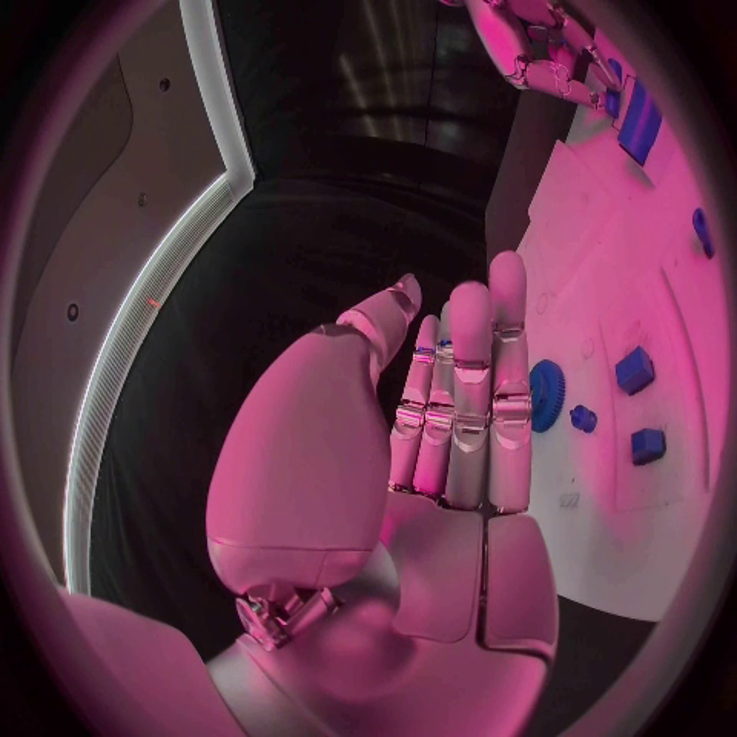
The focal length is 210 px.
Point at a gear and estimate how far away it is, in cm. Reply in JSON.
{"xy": [547, 393], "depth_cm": 15.4}
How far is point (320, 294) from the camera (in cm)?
80.7
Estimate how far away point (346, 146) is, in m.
0.934
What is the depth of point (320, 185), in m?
1.088
